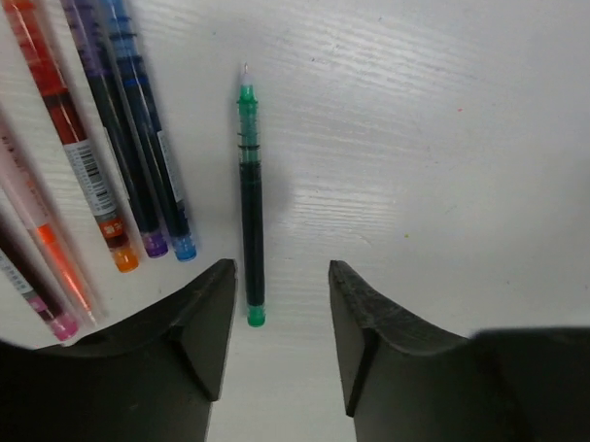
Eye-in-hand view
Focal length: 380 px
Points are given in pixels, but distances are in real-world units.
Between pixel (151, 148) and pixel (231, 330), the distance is 4.0 inches.
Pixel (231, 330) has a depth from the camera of 7.8 inches.
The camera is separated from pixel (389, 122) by 6.8 inches.
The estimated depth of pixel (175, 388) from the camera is 3.2 inches.
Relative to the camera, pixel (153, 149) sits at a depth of 5.8 inches.
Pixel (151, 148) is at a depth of 5.8 inches.
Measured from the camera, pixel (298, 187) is 6.9 inches away.
